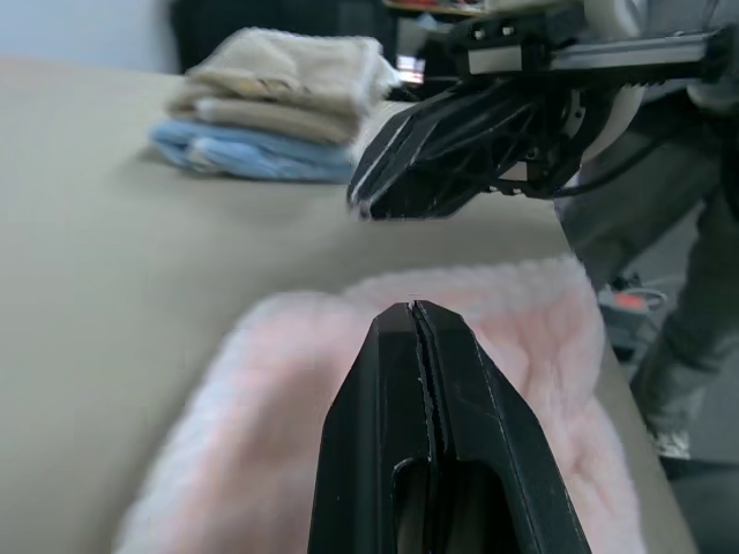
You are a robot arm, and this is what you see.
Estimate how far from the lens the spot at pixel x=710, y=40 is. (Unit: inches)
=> 4.7 inches.
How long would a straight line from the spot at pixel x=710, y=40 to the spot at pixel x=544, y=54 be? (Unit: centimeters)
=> 4.2 centimeters.
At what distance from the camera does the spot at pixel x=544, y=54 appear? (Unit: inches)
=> 5.2 inches.
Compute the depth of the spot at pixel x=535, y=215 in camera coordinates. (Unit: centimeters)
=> 34.5 centimeters.
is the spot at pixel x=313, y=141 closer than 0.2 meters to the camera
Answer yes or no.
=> No.
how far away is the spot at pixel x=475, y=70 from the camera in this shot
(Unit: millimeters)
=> 147 millimeters.
